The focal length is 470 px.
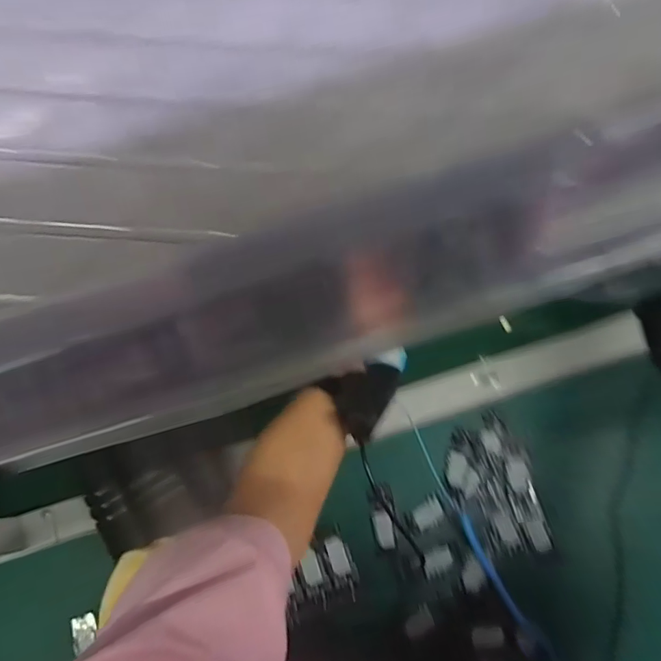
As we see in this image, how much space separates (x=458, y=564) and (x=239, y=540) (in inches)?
12.61

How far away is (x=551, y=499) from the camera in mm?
504

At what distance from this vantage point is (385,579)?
492 mm

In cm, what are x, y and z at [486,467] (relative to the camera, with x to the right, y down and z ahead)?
(17.1, 15.1, 52.0)

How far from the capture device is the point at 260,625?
24.4cm

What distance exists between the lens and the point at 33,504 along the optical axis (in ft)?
1.90

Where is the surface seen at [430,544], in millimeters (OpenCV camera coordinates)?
(107, 228, 504)

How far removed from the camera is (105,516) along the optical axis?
52.1 centimetres

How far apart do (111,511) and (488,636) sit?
0.42 metres

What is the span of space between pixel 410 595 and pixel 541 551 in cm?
14.4

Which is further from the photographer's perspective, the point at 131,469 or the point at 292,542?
the point at 131,469

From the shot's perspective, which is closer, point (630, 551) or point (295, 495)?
point (295, 495)

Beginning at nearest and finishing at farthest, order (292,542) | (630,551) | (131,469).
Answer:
(292,542) → (630,551) → (131,469)

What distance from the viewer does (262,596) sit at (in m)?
0.25

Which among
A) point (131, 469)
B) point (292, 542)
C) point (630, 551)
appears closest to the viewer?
point (292, 542)

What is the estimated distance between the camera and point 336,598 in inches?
18.11

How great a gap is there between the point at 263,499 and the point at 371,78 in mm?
306

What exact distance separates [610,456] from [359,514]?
0.26m

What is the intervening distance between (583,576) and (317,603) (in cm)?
26.8

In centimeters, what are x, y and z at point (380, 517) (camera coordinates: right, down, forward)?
(5.5, 20.3, 51.3)

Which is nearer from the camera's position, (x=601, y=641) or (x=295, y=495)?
(x=295, y=495)

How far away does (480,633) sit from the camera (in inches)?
18.83

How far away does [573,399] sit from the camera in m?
0.49
